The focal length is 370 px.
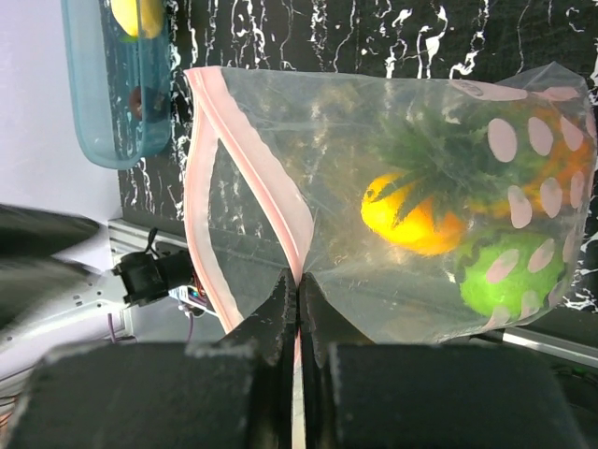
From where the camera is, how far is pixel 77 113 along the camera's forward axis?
2.346ft

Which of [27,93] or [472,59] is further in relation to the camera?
[27,93]

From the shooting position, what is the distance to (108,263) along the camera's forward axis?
904 mm

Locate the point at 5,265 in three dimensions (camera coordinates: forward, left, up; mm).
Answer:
(157, 129, -16)

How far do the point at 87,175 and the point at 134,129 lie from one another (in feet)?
0.62

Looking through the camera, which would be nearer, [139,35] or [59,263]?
[59,263]

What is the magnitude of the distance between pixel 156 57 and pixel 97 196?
1.275ft

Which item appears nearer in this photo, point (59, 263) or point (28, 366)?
point (59, 263)

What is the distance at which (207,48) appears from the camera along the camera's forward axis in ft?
1.88

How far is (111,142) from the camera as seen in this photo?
0.77 m

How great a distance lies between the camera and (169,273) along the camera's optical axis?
0.65 metres

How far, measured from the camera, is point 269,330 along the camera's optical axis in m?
0.09

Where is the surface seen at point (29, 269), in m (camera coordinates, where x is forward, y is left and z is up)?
(0.159, 0.120, -0.018)

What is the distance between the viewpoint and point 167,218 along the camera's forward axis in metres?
0.73

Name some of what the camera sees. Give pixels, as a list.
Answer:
- green ball [509, 282]
- pink zip strip [297, 245]

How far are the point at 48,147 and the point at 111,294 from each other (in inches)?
16.00

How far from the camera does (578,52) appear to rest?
314 millimetres

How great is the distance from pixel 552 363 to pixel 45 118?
3.069ft
